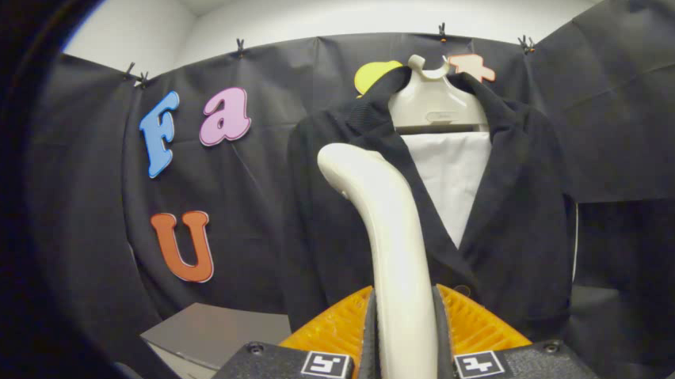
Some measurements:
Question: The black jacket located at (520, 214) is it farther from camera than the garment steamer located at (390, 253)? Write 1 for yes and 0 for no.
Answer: 1

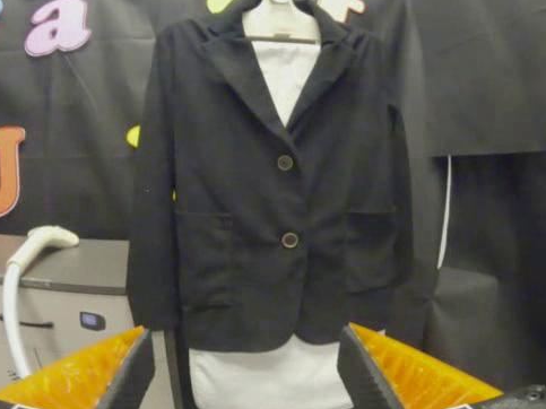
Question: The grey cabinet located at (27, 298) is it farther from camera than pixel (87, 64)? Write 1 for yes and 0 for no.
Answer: 0

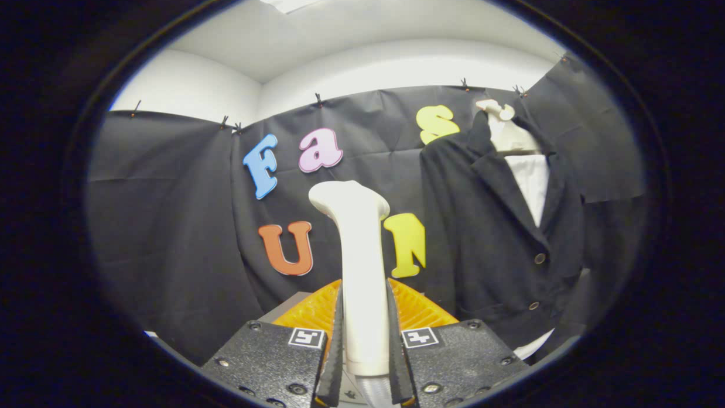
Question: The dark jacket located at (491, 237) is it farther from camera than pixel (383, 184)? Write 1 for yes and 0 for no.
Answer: 0

